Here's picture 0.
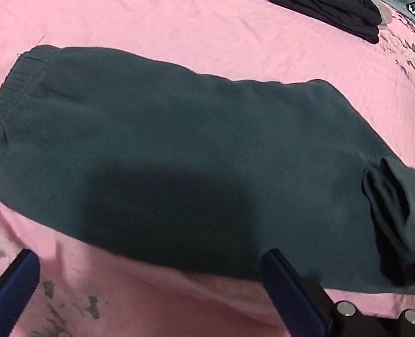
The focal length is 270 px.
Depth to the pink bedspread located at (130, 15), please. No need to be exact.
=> 25 cm
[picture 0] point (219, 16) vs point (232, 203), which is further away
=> point (219, 16)
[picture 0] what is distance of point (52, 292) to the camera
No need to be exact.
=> 12 cm
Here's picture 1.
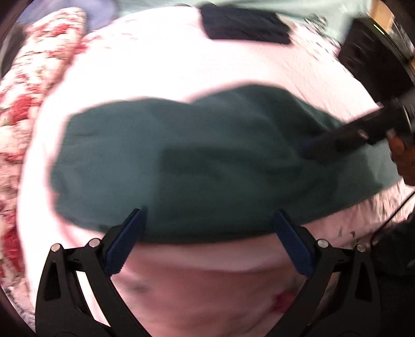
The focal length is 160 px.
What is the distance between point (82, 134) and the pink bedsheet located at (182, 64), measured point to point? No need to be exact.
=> 18 cm
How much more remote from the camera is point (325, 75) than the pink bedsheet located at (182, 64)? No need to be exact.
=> 3 cm
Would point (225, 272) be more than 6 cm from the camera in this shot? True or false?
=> true
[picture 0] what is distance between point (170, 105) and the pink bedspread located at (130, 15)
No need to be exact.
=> 15 cm
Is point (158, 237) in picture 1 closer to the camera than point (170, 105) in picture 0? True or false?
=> true
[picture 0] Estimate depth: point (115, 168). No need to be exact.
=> 15 cm
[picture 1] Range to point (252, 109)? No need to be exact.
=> 15 cm
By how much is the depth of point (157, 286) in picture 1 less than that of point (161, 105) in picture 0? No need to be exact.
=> 8 cm
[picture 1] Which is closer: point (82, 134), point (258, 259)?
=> point (258, 259)
